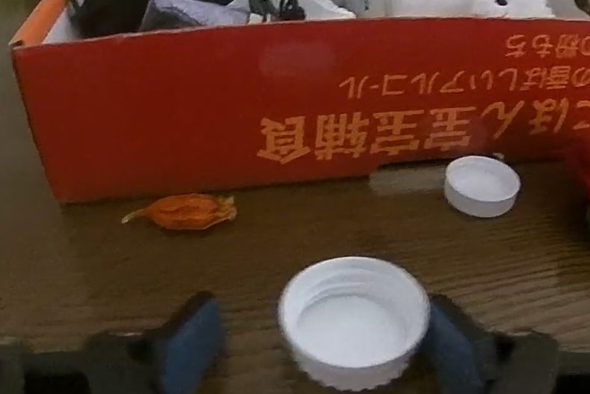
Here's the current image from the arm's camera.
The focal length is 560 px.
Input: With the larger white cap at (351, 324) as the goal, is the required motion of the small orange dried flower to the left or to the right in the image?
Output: Right.
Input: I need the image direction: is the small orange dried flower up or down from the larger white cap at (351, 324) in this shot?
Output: Up.
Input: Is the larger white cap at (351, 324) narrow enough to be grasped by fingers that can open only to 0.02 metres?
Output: No.
